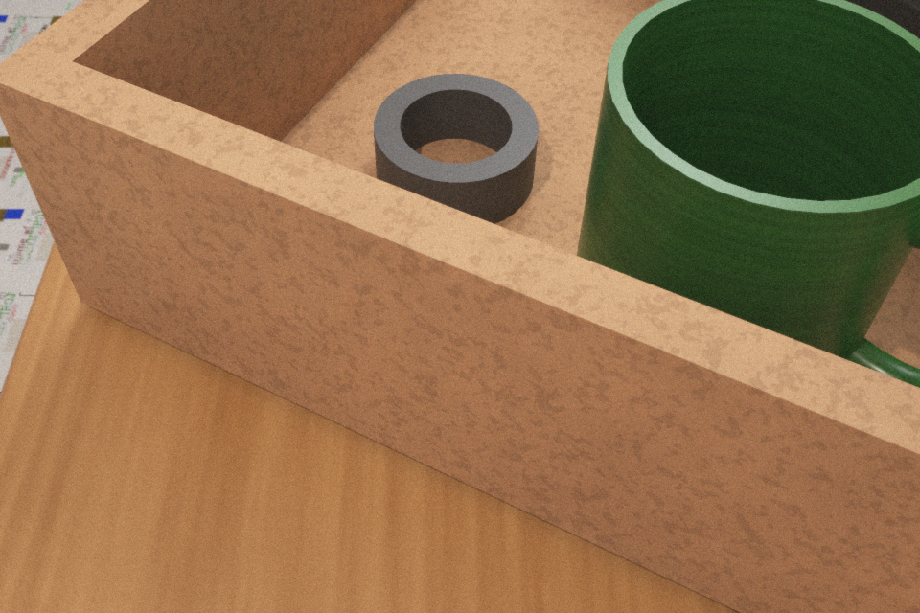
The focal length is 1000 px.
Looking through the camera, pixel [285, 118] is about 30.3 centimeters away.
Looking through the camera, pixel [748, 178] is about 26.4 centimeters away.
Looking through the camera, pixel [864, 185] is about 23.8 centimeters away.
